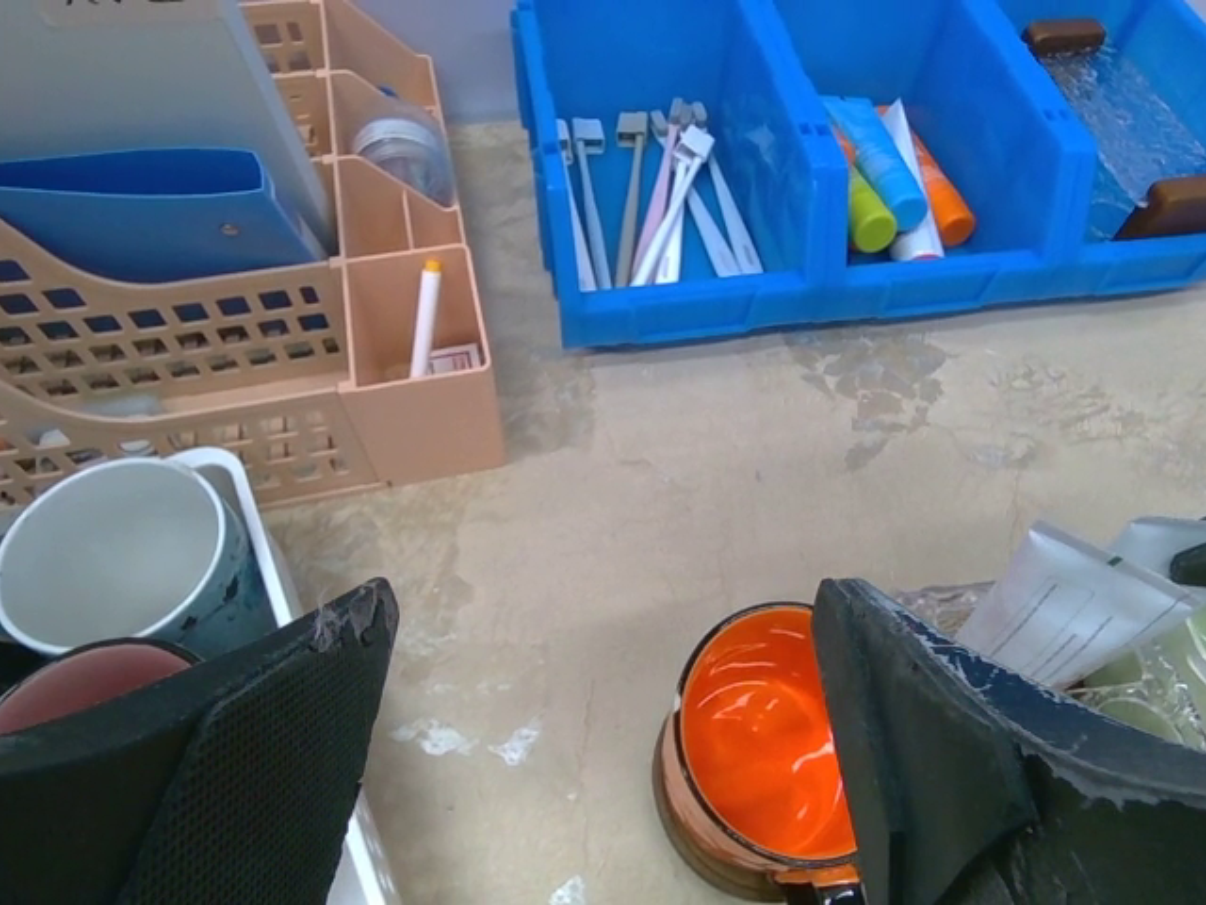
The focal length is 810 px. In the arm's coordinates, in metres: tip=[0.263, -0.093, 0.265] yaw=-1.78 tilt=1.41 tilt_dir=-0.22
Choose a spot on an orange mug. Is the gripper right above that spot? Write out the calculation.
Orange mug: pixel (749, 790)
Where the gripper would land: (608, 830)
Gap right in the image ≈ 0.058 m
Gap up in the image ≈ 0.010 m
Image right, in the arm's axes = (cos(yaw), sin(yaw)) = (cos(-1.78), sin(-1.78)) = (-0.208, -0.978)
Image up, in the arm's axes = (-sin(yaw), cos(yaw)) = (0.978, -0.208)
Move = gap right × image right + gap up × image up = 0.058 × (-0.208, -0.978) + 0.010 × (0.978, -0.208) = (-0.002, -0.059) m
New position = tip + move = (0.263, -0.093) + (-0.002, -0.059) = (0.261, -0.152) m
Distance to move = √((-0.002)² + (-0.059)²) = 0.059 m
Lined up (within 0.02 m)? 0.059 ≥ 0.02, so no
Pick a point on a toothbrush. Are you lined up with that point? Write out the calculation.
Toothbrush: pixel (743, 236)
Where the gripper would land: (608, 830)
Gap right in the image ≈ 0.076 m
Gap up in the image ≈ 0.365 m
Image right, in the arm's axes = (cos(yaw), sin(yaw)) = (cos(-1.78), sin(-1.78)) = (-0.208, -0.978)
Image up, in the arm's axes = (-sin(yaw), cos(yaw)) = (0.978, -0.208)
Move = gap right × image right + gap up × image up = 0.076 × (-0.208, -0.978) + 0.365 × (0.978, -0.208) = (0.341, -0.150) m
New position = tip + move = (0.263, -0.093) + (0.341, -0.150) = (0.604, -0.243) m
Distance to move = √(0.341² + (-0.150)²) = 0.373 m
Lined up (within 0.02 m)? 0.373 ≥ 0.02, so no
